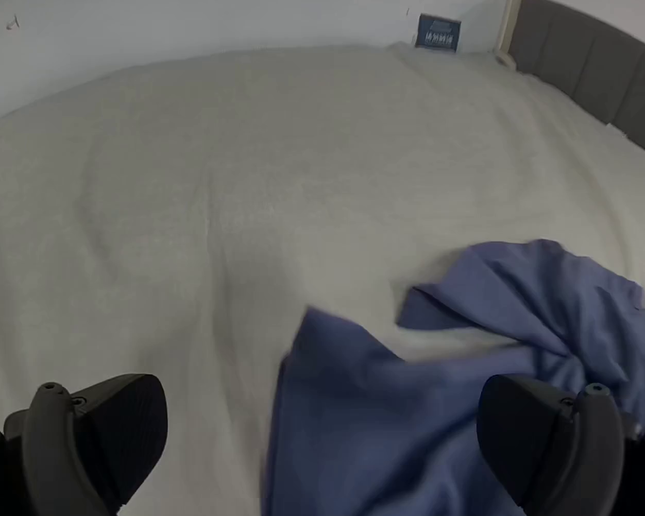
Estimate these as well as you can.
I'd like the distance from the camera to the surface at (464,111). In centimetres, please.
38.8 cm
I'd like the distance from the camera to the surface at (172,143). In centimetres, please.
28.0 cm
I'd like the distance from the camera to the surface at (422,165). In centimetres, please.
28.0 cm
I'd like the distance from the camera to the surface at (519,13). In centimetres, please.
60.2 cm
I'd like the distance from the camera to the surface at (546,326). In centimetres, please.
16.9 cm
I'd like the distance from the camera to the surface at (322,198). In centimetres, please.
23.7 cm
